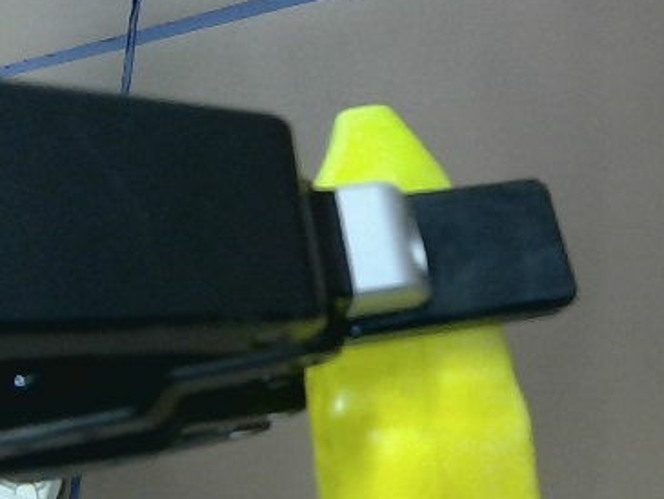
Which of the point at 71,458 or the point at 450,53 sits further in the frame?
the point at 450,53

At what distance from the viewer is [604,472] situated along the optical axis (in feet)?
1.022

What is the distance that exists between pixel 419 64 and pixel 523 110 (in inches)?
2.48

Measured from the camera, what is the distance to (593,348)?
320 millimetres

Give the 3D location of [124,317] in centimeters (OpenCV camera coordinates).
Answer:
(-2.4, 0.8, 9.9)

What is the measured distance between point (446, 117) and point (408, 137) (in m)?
0.239

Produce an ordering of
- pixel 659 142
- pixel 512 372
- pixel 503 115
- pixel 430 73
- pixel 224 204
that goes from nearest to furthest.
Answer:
pixel 224 204
pixel 512 372
pixel 659 142
pixel 503 115
pixel 430 73

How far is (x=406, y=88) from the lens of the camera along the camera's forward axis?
394mm

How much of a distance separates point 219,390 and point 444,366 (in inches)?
1.66

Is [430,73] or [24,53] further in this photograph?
[24,53]

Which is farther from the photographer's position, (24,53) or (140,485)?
(24,53)

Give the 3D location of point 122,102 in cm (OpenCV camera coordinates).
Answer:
(-2.6, -1.9, 10.6)

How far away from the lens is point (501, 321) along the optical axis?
0.129 meters

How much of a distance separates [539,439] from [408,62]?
18.1cm

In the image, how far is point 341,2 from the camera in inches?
16.90

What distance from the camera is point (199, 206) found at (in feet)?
0.350

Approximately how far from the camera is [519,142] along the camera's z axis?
1.150 feet

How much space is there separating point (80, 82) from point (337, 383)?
20.02 inches

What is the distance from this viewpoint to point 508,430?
12.5cm

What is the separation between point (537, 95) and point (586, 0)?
4.3 cm

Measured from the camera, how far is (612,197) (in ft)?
1.053

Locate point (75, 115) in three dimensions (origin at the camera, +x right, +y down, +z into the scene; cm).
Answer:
(-3.1, -1.6, 10.2)

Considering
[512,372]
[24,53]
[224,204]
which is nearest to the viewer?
[224,204]
